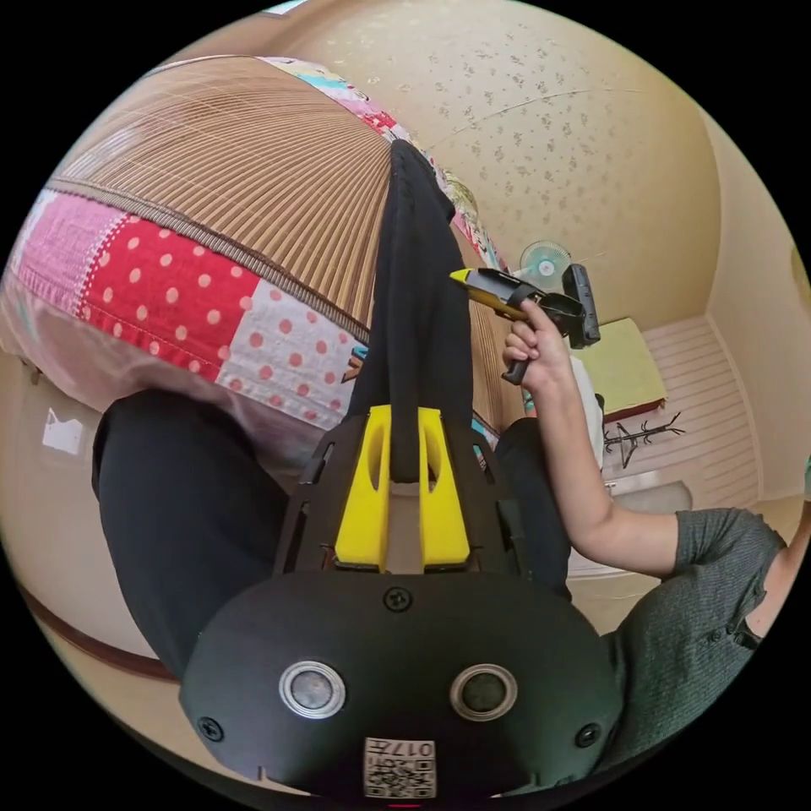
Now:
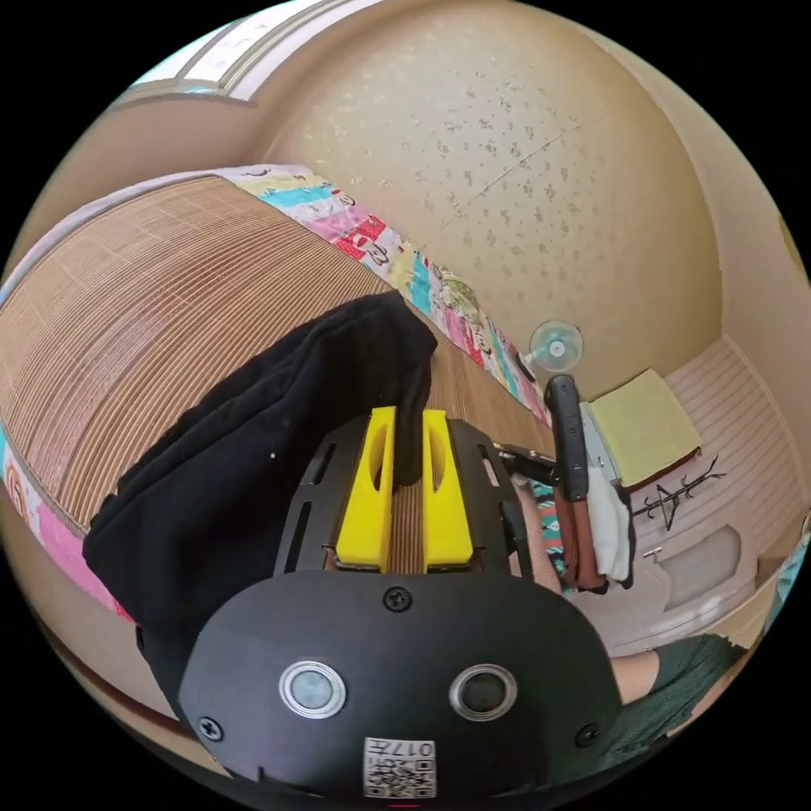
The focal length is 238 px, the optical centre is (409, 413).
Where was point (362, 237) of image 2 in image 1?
[379, 122]
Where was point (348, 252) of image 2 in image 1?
[370, 128]
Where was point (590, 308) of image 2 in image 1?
[584, 242]
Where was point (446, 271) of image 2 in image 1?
[450, 174]
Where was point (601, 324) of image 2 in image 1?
[591, 260]
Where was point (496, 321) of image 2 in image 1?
[490, 232]
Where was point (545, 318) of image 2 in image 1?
[538, 239]
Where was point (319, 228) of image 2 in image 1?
[344, 106]
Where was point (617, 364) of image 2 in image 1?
[599, 302]
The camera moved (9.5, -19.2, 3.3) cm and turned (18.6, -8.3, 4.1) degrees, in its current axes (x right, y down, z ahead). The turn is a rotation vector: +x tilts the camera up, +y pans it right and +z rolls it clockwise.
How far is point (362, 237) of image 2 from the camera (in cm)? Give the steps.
Match in image 1: (379, 122)
Lens distortion: too large to triangulate
Depth ≈ 80.0 cm
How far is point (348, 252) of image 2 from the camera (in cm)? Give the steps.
Match in image 1: (370, 128)
Lens distortion: too large to triangulate
Depth ≈ 64.5 cm
